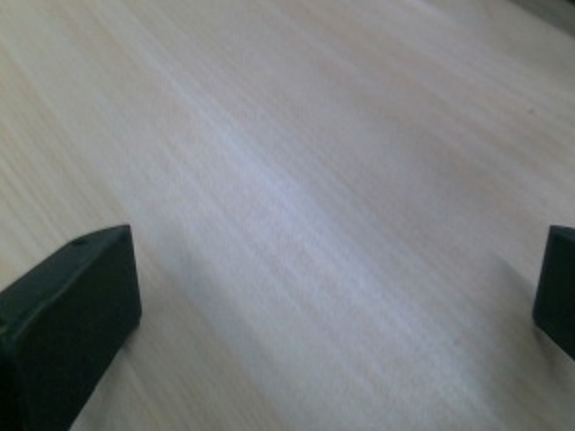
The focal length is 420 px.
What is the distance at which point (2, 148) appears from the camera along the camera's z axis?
13.9cm

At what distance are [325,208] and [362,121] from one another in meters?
0.037

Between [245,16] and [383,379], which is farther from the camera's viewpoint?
[245,16]

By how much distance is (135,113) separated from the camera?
0.145m

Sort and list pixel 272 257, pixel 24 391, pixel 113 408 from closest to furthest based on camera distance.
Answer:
1. pixel 24 391
2. pixel 113 408
3. pixel 272 257

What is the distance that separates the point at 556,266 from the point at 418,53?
10.4cm

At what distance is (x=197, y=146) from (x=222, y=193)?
0.020 metres

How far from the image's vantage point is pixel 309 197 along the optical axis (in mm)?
131

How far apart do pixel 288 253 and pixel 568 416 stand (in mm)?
81

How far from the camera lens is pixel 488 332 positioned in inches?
4.47

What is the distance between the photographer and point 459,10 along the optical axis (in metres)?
0.170

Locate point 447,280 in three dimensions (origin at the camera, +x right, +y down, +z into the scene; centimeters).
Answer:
(4.5, 1.8, 11.8)

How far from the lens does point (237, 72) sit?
0.503 ft

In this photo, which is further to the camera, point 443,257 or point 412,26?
point 412,26

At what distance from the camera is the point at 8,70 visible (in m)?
0.154

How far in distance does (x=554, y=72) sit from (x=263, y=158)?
116 mm

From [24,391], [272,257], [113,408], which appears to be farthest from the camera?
[272,257]

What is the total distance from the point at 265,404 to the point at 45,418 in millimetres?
55

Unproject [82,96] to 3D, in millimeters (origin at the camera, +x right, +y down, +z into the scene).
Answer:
(-72, -42, 149)

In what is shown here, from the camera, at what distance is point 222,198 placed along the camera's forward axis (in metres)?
0.131

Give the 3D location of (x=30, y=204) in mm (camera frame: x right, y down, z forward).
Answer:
(-78, -3, 130)

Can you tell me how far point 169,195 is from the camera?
13.2cm
